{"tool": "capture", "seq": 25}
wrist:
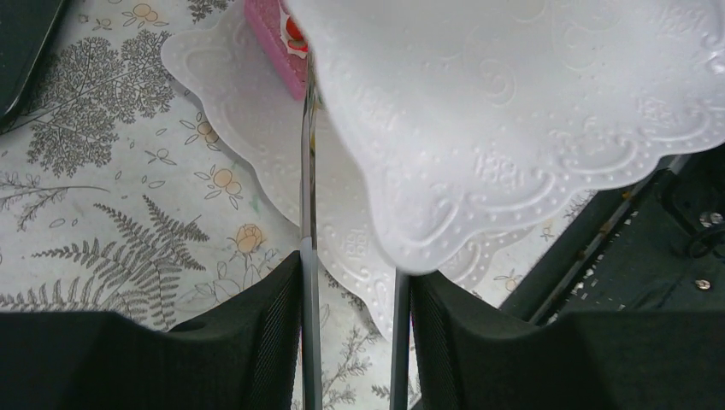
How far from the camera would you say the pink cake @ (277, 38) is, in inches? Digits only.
9.4
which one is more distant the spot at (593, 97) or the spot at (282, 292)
spot at (593, 97)
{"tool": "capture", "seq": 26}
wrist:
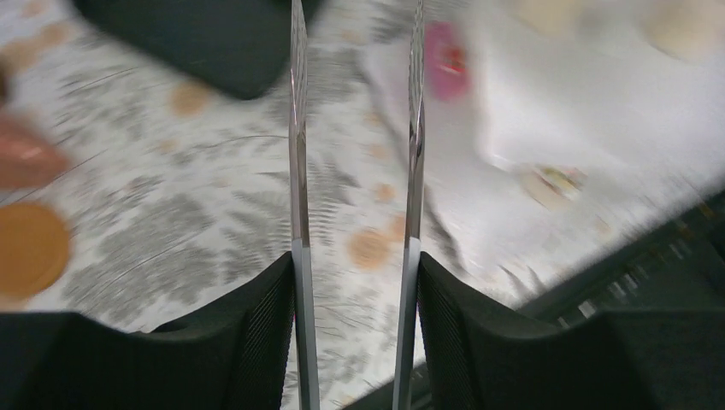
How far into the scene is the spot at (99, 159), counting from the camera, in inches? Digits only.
14.2
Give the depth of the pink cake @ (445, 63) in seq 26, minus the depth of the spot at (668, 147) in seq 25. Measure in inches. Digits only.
7.8
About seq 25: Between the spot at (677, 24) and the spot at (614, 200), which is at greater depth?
spot at (614, 200)
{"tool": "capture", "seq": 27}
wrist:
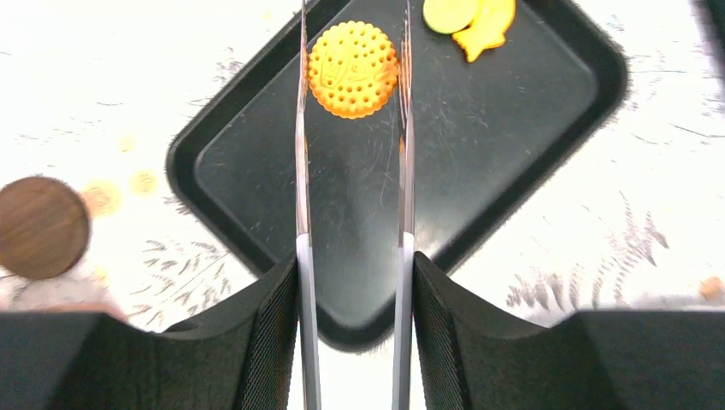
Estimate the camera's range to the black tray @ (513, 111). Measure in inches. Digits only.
12.6
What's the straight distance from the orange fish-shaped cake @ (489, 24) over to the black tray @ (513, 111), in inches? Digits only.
3.0
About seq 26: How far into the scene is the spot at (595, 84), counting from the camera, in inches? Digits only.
9.5
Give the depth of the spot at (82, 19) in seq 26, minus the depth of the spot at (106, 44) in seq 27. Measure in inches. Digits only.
2.5
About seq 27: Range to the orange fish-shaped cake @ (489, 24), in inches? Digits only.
11.9
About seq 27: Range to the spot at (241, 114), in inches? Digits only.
12.7
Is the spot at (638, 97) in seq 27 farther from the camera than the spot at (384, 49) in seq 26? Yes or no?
no
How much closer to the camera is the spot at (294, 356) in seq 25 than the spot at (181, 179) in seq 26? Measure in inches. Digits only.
9.6
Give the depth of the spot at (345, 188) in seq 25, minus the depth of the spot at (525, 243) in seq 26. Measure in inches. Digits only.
-4.1
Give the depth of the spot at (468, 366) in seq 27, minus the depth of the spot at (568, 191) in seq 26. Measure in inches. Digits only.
-11.3
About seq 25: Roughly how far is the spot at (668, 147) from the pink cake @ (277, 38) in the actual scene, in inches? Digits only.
8.6
